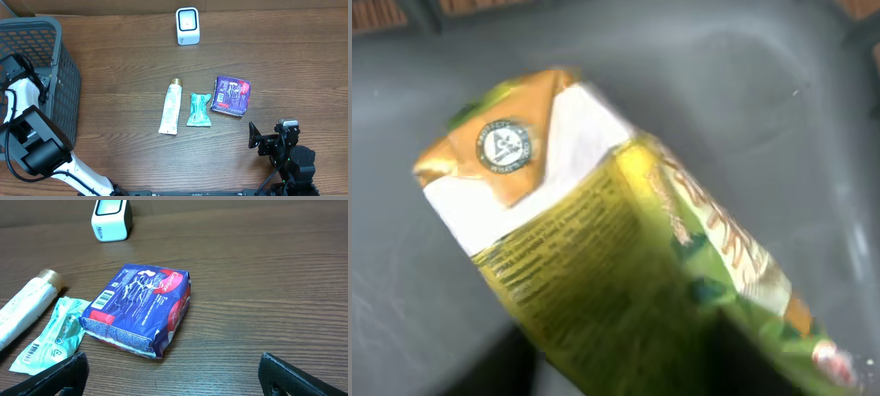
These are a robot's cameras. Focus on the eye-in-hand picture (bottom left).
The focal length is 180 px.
- the purple pack located at (139, 309) depth value: 0.22 metres.
- the purple pack located at (139, 309) physical width: 0.12 metres.
